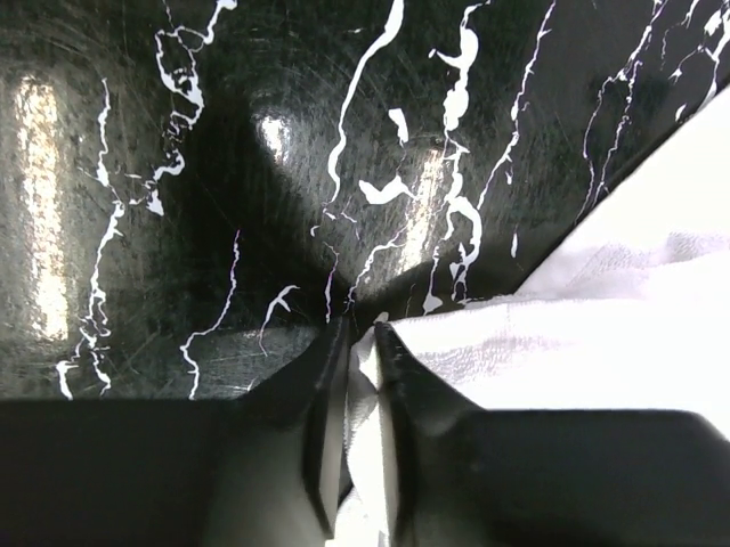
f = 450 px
Prompt: From the camera's point of view, is point (367,287) more than 8cm away?
Response: yes

Prompt: What's the camera's distance to point (238,268)?
Response: around 13.4cm

Prompt: Where along the depth axis is point (294,17), counting from the camera?
Response: around 11.2cm

Prompt: whether point (707,205) is farther from the viewer than point (569,138)
Response: yes

Prompt: How far does point (62,180) lie from the point of view of this shot?
Response: around 10.8cm

Prompt: Give the depth of point (9,271) relative to the camera.
Response: around 11.2cm

Prompt: How much is the distance from point (9,271) to point (238,268)?
Response: around 5.7cm

